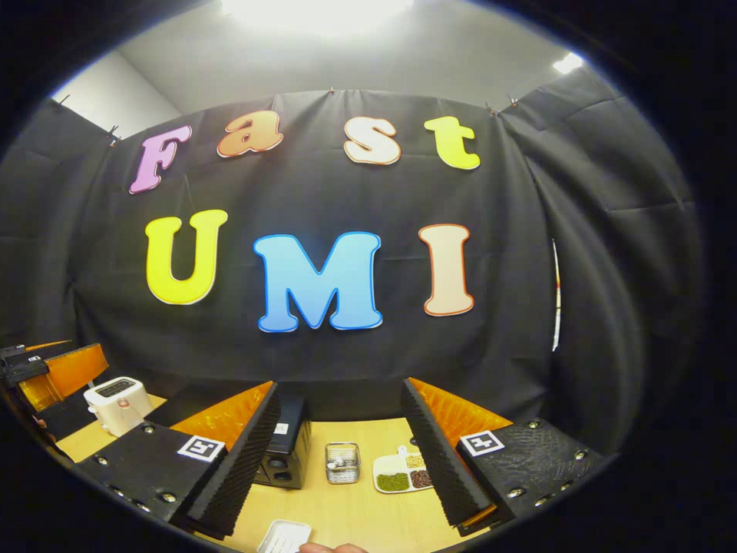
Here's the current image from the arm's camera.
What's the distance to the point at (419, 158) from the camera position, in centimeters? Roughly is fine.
roughly 66 centimeters

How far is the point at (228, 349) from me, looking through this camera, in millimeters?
roughly 575 millimeters

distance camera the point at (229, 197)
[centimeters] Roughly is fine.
roughly 59 centimeters

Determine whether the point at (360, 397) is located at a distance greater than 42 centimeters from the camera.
yep

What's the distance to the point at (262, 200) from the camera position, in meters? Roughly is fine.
roughly 0.60 meters

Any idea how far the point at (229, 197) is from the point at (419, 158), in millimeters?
roughly 580 millimeters

